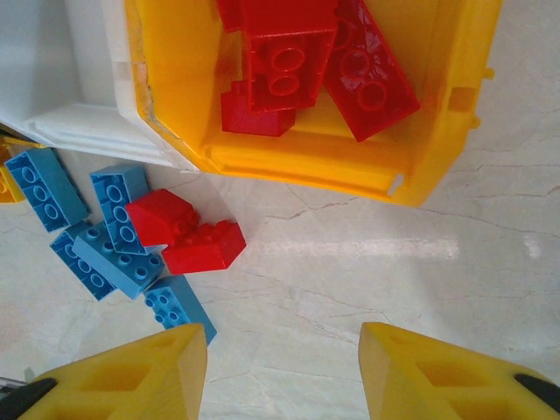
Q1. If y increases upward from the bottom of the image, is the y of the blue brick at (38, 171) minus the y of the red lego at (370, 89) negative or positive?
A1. Negative

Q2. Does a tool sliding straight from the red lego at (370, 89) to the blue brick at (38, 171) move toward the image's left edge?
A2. Yes

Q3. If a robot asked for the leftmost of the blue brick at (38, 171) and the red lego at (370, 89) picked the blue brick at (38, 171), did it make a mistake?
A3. No

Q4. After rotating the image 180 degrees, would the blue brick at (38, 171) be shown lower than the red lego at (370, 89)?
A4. No

